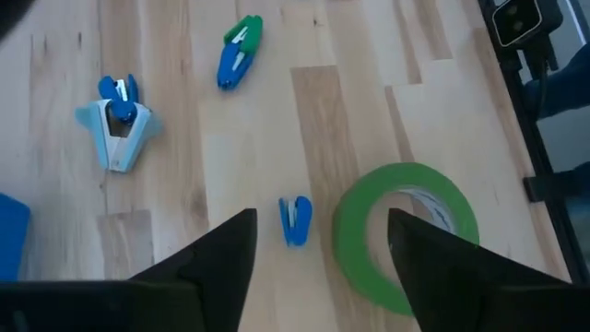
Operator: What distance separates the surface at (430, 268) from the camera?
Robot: 79 millimeters
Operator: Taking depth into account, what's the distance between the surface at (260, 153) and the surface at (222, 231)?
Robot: 178 millimeters
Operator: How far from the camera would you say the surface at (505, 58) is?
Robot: 321 millimeters
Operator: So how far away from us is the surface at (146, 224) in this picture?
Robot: 231 millimeters
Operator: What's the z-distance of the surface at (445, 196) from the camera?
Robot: 252 millimeters
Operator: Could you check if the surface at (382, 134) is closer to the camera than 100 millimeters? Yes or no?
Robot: No
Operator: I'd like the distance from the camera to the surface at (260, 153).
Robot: 259 millimeters
